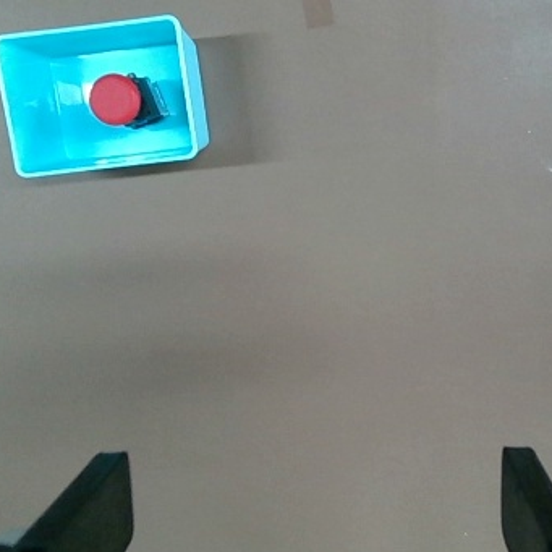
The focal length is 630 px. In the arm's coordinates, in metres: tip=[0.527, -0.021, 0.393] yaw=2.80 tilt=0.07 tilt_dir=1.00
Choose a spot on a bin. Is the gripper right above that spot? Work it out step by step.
Bin: pixel (29, 141)
Going straight down, the gripper lands at: (355, 224)
Offset right in the image ≈ -0.261 m
Offset up in the image ≈ 0.080 m
Image right, in the arm's axes = (cos(yaw), sin(yaw)) = (cos(2.80), sin(2.80)) = (-0.942, 0.335)
Image up, in the arm's axes = (-sin(yaw), cos(yaw)) = (-0.335, -0.942)
Move = offset right · image right + offset up · image up = -0.261 · (-0.942, 0.335) + 0.080 · (-0.335, -0.942) = (0.219, -0.163) m
New position = tip + move = (0.527, -0.021) + (0.219, -0.163) = (0.746, -0.184) m
Distance to move = √(0.219² + (-0.163)²) = 0.273 m
Lined up (within 0.02 m)? 0.273 ≥ 0.02, so no
